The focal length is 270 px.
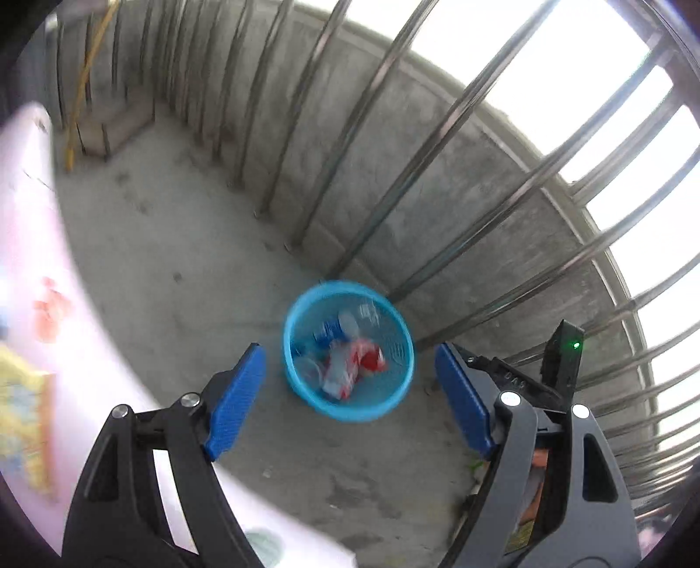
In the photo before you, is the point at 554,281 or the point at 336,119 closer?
the point at 554,281

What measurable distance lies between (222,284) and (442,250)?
0.525 m

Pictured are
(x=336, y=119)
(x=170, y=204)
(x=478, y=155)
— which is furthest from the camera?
(x=170, y=204)

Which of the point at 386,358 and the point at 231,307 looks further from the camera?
the point at 231,307

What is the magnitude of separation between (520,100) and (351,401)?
62.7 centimetres

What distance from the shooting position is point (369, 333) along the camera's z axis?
0.497 m

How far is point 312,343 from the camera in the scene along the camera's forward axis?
55.3 centimetres

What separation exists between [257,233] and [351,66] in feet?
1.659

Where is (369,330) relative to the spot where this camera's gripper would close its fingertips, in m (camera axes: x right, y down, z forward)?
(0.034, 0.052, 0.366)

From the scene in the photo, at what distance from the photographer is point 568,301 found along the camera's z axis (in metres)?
0.447

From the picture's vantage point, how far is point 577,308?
1.436 ft

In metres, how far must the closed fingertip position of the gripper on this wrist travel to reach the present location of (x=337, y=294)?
0.355

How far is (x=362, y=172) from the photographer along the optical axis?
1.910 ft

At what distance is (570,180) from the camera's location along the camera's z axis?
1.158 ft

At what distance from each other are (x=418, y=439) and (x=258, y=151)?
92.4cm

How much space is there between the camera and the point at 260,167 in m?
0.732

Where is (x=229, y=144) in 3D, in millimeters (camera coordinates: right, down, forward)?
(-398, -457, 740)

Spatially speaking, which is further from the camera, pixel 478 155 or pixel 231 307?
pixel 231 307

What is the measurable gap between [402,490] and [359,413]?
382mm

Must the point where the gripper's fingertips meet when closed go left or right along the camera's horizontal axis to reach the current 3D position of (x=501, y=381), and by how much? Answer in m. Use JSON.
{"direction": "right", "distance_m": 0.101}

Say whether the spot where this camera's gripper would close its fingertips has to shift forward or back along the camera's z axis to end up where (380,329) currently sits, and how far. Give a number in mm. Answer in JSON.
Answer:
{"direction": "forward", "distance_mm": 356}

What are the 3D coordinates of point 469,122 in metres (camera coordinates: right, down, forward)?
(0.215, -0.293, 0.395)

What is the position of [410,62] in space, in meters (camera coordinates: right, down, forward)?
(0.112, -0.422, 0.379)

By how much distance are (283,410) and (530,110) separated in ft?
2.540

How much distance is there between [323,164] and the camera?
2.027ft

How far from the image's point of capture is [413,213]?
56.8cm

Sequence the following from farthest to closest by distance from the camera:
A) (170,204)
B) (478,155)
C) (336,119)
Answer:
1. (170,204)
2. (336,119)
3. (478,155)
